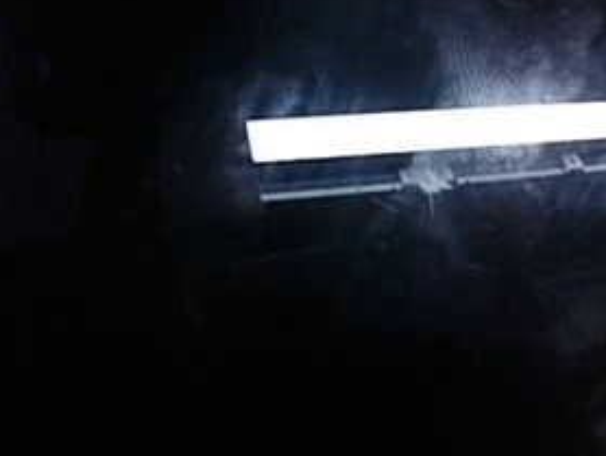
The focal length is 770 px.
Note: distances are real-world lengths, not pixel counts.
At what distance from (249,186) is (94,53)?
1.5 centimetres

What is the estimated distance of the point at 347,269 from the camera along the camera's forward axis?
0.202 ft

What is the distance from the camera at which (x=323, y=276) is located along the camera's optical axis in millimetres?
61

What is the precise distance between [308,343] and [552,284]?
2.2 cm

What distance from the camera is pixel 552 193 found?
62mm

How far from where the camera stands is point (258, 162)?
58 millimetres

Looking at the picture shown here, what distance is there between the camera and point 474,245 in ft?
0.20

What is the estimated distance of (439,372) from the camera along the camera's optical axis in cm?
6.6

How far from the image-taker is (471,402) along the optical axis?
67mm

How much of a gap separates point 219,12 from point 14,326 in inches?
1.17

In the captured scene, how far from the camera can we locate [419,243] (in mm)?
62

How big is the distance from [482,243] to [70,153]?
0.110 feet

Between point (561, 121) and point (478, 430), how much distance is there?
0.03 meters

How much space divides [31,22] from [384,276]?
0.03m

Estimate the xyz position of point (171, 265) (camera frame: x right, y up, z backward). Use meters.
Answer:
(-0.010, -0.003, -0.059)

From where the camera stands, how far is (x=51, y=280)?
0.192 feet

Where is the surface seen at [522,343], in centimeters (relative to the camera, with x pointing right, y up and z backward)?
(1.9, -1.0, -6.6)

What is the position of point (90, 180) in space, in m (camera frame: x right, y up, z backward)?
(-0.016, 0.003, -0.056)
